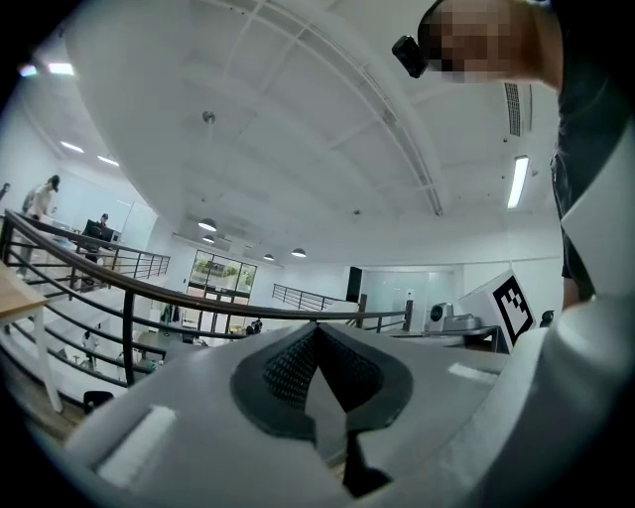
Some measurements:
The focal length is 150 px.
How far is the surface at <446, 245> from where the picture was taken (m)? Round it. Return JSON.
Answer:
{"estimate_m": 3.0}
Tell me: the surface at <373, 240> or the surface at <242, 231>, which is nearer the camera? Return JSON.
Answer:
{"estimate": "surface at <373, 240>"}
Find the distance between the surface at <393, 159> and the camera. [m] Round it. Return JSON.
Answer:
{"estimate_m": 2.4}
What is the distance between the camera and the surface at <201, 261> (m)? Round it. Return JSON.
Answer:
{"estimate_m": 6.0}
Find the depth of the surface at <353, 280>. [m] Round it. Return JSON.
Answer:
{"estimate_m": 5.7}
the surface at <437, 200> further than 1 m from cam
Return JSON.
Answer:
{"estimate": true}
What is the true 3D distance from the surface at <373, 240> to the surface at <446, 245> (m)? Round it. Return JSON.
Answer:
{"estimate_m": 2.1}
